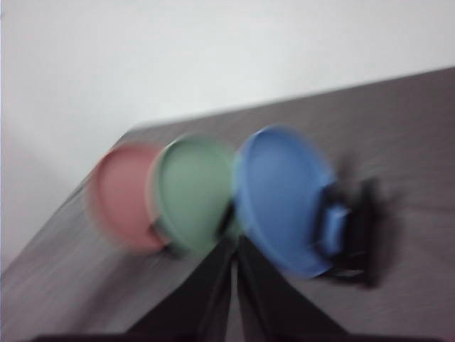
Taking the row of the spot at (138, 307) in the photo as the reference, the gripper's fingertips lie above it.
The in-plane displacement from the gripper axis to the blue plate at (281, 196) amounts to 6.6 cm to the right and 12.1 cm down.
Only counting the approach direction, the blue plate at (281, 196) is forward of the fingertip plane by 29.4 cm.
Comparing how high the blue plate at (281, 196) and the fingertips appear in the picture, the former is higher.
